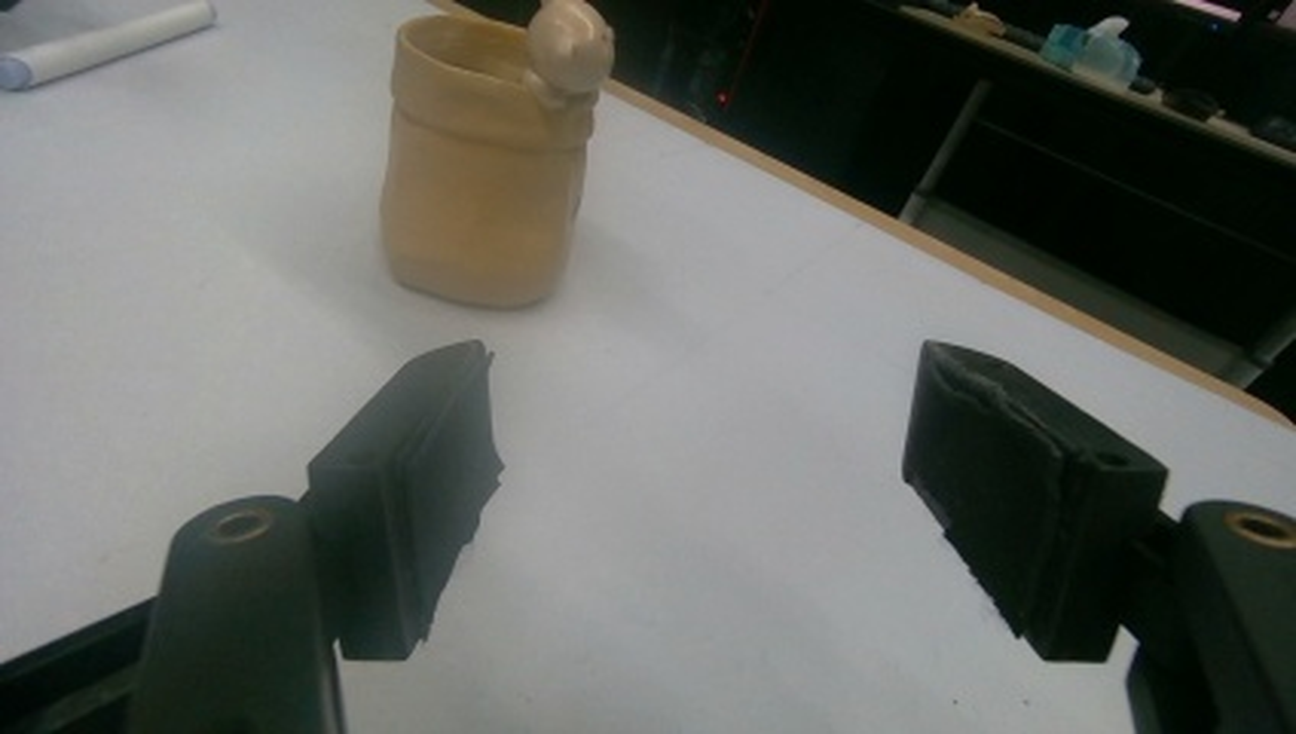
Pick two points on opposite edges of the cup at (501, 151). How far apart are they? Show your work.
Physical size ≈ 6.4 cm
Edges: (389, 141), (586, 159)
Apparent size = √((586 − 389)² + (159 − 141)²) = 198 px
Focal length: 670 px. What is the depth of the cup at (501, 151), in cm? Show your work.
Depth = focal length × physical size / apparent size = 670 × 6.4 / 198 = 21.7 cm
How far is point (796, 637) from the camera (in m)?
0.166
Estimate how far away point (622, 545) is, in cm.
17.4
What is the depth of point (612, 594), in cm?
16.2
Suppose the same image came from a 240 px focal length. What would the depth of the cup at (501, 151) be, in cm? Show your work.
Depth = focal length × physical size / apparent size = 240 × 6.4 / 198 = 7.8 cm
